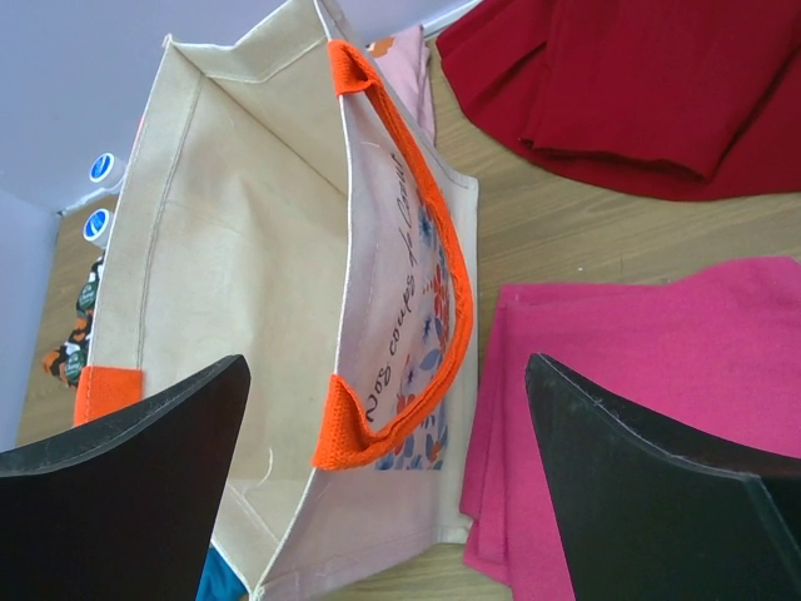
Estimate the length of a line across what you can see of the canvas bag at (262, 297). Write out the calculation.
True size ≈ 23.4 cm
Opposite edges: (101, 289), (471, 308)
Size in the image = √((471 − 101)² + (308 − 289)²) = 370 px
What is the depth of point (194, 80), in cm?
35.9
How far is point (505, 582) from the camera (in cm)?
35.4
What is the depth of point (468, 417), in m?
0.43
